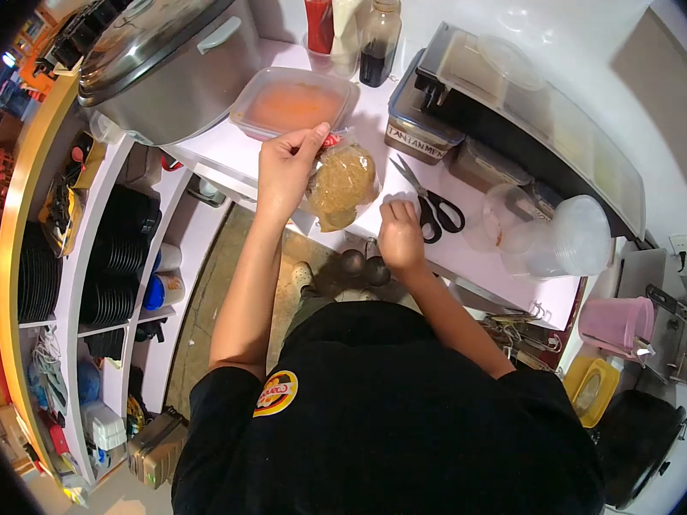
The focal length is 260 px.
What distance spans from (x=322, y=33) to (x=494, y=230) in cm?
48.5

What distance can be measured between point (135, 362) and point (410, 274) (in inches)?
63.77

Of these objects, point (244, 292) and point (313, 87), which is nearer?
point (244, 292)

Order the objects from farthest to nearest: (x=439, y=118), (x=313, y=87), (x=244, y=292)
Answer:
(x=313, y=87) → (x=439, y=118) → (x=244, y=292)

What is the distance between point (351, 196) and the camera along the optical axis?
30.7cm

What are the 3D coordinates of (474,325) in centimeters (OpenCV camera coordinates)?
(18.0, 9.5, 32.5)

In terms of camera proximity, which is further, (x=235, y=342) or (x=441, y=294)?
(x=441, y=294)

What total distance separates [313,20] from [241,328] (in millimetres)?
478

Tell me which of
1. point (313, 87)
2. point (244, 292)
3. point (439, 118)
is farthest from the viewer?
point (313, 87)

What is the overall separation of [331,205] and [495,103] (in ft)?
0.812

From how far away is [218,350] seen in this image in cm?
30.6

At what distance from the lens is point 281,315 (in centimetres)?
127.9

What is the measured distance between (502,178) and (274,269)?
35.8 centimetres

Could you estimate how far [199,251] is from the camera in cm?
117.5

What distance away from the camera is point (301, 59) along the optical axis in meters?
0.495

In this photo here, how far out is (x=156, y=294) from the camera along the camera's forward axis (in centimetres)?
95.0

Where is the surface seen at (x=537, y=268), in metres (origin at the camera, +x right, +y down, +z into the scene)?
(0.349, 0.021, 0.383)

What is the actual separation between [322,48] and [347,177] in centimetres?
30.3

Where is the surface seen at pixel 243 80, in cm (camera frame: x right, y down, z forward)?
(-20.7, -35.8, 42.0)

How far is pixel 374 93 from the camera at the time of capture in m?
0.464

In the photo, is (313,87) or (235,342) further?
(313,87)

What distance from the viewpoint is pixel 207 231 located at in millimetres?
1155

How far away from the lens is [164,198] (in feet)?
2.739
